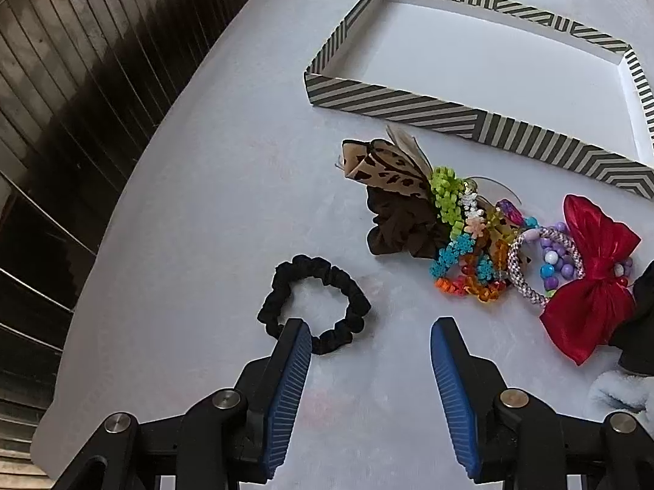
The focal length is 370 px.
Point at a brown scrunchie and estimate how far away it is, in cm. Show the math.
Location: (406, 223)
Opposite edges: (374, 220), (448, 225)
Size in the image = sqrt((448 - 374)**2 + (225 - 220)**2) = 74 px
True size ~ 4.7 cm
Depth = focal length * true size / size in the image = 370 * 4.7 / 74 = 23.5 cm
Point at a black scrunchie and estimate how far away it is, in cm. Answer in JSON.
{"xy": [305, 266], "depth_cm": 23.6}
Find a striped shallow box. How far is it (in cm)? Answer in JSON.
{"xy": [383, 102], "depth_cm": 29.2}
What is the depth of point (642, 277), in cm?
22.9
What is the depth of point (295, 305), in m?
0.233
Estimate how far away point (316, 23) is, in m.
0.390
